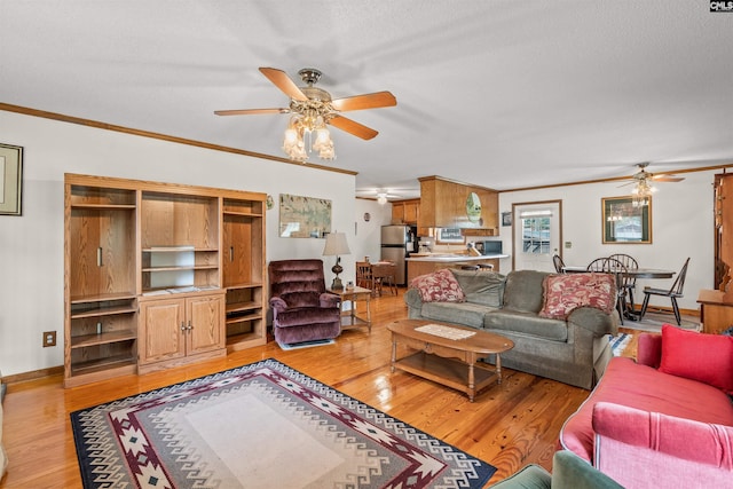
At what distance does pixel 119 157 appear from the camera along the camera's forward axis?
342cm

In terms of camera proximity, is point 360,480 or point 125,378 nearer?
point 360,480

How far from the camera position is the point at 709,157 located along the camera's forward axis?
4.59 metres

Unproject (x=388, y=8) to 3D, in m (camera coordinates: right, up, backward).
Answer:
(0.11, 1.15, -1.64)

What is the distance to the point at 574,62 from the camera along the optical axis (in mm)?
2154

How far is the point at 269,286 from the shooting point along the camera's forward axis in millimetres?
4254

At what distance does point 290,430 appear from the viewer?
2209 millimetres

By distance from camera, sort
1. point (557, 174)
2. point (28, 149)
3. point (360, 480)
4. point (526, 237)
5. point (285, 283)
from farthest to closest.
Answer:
point (526, 237), point (557, 174), point (285, 283), point (28, 149), point (360, 480)

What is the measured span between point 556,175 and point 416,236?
3594mm

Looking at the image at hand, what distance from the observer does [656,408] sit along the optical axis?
158 cm

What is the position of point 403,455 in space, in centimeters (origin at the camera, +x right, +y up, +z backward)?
(22, -122, -195)

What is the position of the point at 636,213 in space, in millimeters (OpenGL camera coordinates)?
(4864, 558, -6070)

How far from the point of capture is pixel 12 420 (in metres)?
2.32

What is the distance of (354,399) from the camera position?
2637 millimetres

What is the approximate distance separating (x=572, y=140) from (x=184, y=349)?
15.7 ft

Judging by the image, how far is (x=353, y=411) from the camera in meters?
2.44

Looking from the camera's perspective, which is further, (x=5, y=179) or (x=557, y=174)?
(x=557, y=174)

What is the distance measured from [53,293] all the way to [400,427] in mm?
3303

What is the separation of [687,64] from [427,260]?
4464mm

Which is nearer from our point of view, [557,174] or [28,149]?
[28,149]

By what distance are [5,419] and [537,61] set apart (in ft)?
14.2

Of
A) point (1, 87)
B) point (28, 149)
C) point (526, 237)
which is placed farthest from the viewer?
point (526, 237)

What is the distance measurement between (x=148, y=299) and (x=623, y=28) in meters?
4.06
